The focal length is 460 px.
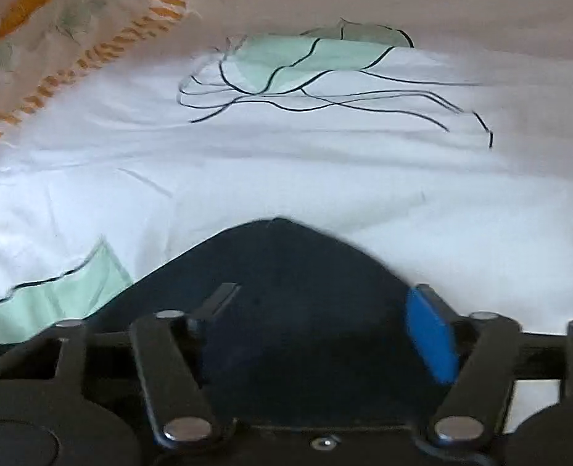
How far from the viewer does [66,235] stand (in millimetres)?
314

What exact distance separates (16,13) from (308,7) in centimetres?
72.6

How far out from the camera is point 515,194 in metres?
0.219

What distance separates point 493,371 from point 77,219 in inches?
12.41

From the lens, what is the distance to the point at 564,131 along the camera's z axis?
0.891 ft

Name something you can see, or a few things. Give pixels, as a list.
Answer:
- garment (284, 252)

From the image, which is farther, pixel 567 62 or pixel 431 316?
pixel 567 62

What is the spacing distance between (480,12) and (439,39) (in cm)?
9.1

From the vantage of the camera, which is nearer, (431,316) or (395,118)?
(431,316)

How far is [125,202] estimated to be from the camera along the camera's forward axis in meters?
0.312

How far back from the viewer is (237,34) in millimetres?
600

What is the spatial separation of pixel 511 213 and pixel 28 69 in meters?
0.755

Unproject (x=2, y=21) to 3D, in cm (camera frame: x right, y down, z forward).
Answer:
(-67.7, -46.6, 84.1)

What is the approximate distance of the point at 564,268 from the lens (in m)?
0.189

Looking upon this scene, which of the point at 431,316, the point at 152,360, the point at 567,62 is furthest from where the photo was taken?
the point at 567,62

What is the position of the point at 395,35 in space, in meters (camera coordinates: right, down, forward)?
(0.114, -0.210, 0.449)

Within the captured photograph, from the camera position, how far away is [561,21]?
40.3 cm

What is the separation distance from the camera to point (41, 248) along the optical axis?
12.46 inches
